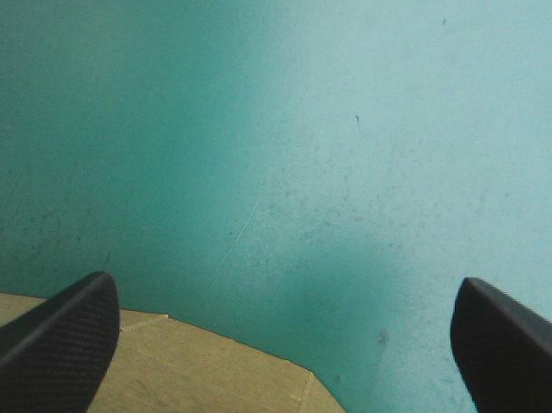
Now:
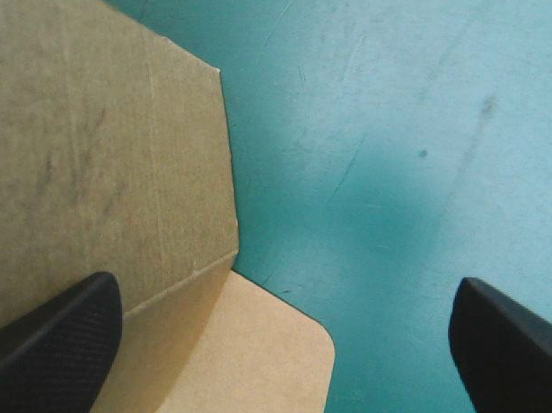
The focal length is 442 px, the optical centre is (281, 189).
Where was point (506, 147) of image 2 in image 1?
[400, 371]
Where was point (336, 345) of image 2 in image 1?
out of view
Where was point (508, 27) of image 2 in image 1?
[385, 277]
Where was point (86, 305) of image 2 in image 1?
on the gripper
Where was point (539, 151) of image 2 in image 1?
[425, 373]
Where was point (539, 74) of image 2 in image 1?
[414, 312]
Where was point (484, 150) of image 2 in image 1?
[383, 375]
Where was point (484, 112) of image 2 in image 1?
[378, 343]
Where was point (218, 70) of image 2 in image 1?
[167, 318]
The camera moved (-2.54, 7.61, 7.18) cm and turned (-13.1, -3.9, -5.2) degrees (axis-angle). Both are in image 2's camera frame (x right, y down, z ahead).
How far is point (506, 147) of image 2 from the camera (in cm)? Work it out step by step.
In image 1: (400, 371)
Lens distortion: small
With the camera's turn undone = (400, 371) rotated by (13.1, 3.9, 5.2) degrees = (412, 274)
Shift in y = 274 - 147 = 127 px
Pixels from centre = 274 - 189 = 85 px
Depth = (focal length * move down - pixels from centre * move ahead) / shift = (442 * 7.61 - 85 * 7.18) / 127 = (3363.62 - 610.3) / 127 = 2753.32 / 127 = 21.7 cm
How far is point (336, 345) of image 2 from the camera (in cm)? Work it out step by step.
In image 1: out of view, so can't triangulate
Estimated depth: about 24.6 cm
